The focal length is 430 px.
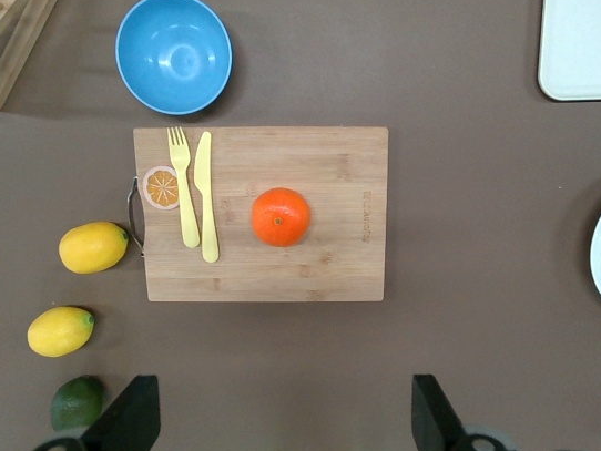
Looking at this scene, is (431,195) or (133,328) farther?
(133,328)

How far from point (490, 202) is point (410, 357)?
0.250 meters

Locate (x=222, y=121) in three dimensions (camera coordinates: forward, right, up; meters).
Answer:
(0.563, -0.102, 0.136)

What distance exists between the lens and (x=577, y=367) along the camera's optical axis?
2.038ft

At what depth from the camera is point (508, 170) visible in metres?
0.565

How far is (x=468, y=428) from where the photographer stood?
2.120 ft

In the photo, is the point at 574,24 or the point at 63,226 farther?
the point at 63,226

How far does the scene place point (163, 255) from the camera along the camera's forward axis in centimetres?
59.1

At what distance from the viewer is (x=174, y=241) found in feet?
1.920

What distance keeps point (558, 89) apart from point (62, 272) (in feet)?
2.341

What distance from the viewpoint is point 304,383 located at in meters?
0.638

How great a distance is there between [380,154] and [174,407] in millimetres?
479

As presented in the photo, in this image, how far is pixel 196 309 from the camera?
2.028 feet

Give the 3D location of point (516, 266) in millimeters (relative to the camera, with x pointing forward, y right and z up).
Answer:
(592, 303, -58)

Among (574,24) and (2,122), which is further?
(2,122)

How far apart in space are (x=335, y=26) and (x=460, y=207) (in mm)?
289

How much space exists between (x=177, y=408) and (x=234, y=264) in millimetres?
250

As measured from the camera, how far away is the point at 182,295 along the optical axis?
1.977ft

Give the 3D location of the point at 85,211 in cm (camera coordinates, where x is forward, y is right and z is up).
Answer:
(59.3, -29.3, 2.0)

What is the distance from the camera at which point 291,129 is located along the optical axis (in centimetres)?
55.1

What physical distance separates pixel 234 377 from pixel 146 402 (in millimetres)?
526
